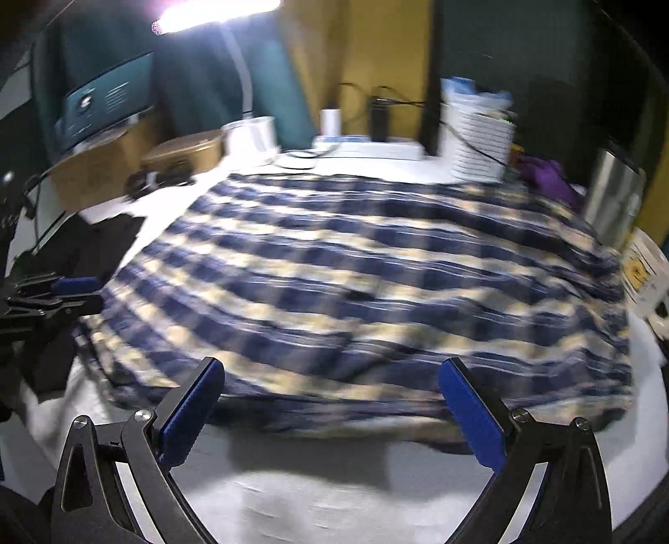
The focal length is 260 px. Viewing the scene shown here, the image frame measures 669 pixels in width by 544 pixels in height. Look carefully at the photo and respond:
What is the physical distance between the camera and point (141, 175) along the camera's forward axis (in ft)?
1.103

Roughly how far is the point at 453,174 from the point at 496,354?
33.5cm

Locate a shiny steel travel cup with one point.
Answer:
(612, 201)

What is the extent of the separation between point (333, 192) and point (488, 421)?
258mm

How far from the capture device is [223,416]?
0.116m

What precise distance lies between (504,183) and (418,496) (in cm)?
44.5

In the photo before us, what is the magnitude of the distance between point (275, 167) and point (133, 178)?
0.272 meters

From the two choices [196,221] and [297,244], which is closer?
[297,244]

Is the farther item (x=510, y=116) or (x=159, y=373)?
(x=510, y=116)

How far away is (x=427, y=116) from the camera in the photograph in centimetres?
36.8

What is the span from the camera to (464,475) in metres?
0.099

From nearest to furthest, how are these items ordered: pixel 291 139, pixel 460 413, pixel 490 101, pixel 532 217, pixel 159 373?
pixel 460 413 < pixel 159 373 < pixel 532 217 < pixel 490 101 < pixel 291 139

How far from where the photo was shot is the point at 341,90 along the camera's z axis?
36.4cm

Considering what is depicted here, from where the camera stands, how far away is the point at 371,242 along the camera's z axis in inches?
8.19

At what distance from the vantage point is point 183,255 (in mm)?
213

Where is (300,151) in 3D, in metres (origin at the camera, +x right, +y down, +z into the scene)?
(-0.059, -0.249, 0.426)

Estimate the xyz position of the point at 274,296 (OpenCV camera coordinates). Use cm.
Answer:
(-4.0, 0.7, 17.3)

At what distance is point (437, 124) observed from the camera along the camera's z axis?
364 mm
